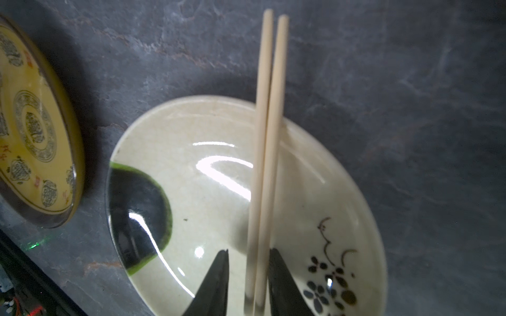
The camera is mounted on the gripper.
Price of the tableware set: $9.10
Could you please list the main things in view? Cream plate, two chopsticks, yellow patterned dish, black gripper tips
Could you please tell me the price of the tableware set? $9.10
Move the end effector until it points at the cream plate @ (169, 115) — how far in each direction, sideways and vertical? left 3.7 cm, then up 6.8 cm
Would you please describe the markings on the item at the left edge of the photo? It is yellow with dark, ornate medallion-like designs.
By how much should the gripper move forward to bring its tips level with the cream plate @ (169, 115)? 1.8 cm
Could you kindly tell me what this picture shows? A pair of light-coloured sticks that look like chopsticks lies across a cream plate on a dark grey surface, with a yellow patterned dish at the left and dark gripper tips at the bottom.
